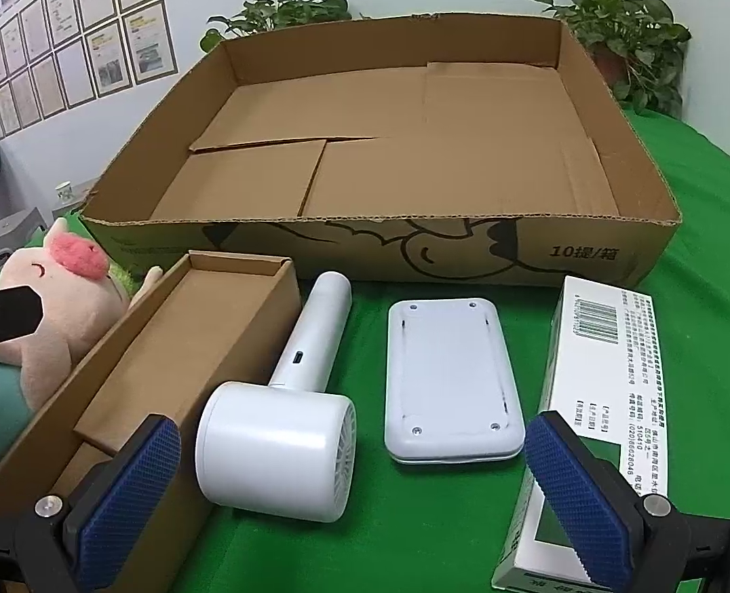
nearer the camera, the spot at (x=123, y=87) or the spot at (x=380, y=564): The spot at (x=380, y=564).
the spot at (x=256, y=10)-to-spot at (x=14, y=93) depth gap: 42.7 cm.
depth difference (the spot at (x=41, y=180) farther than the spot at (x=201, y=10)): 62.6 cm.
the spot at (x=427, y=535) depth from viewpoint: 17.9 cm.
direct distance the spot at (x=427, y=535)–the spot at (x=123, y=87): 194.0 cm.
